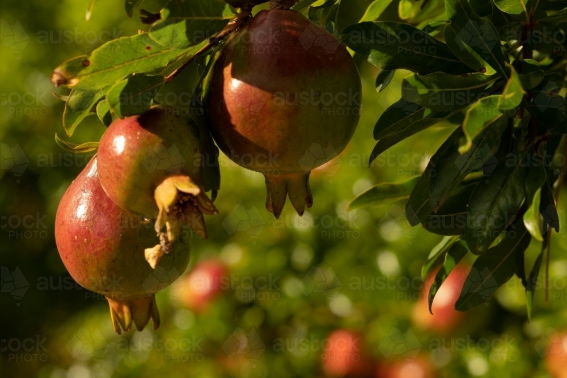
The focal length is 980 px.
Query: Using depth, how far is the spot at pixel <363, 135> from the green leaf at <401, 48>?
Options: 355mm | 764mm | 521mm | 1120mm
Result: 521mm
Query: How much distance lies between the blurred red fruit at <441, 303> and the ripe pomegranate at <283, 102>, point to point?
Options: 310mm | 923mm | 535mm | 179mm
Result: 535mm
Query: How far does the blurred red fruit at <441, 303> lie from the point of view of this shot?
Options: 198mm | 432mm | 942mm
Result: 942mm
